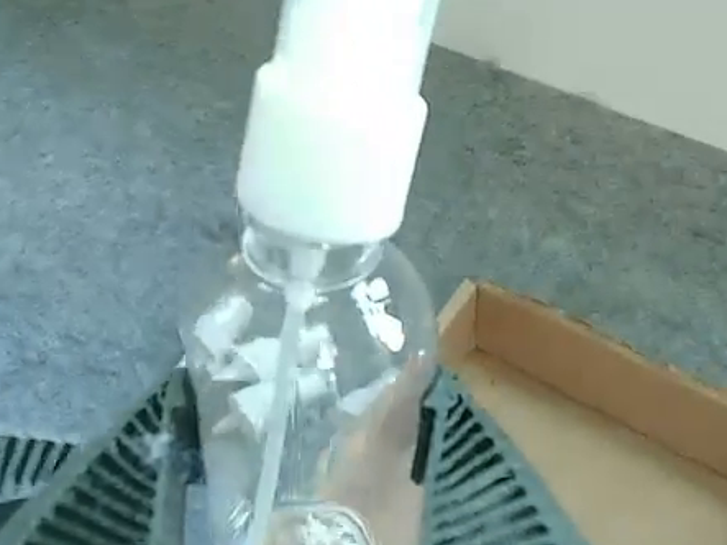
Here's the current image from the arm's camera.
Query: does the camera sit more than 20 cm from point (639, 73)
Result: yep
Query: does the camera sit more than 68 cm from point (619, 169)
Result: nope
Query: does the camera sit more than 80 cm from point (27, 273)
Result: nope
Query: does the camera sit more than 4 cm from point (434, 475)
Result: yep
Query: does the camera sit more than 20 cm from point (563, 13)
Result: yep
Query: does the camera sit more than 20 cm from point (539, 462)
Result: yep
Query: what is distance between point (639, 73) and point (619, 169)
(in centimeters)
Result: 5.8 cm
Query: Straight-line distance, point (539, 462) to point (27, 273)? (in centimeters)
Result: 24.9 cm
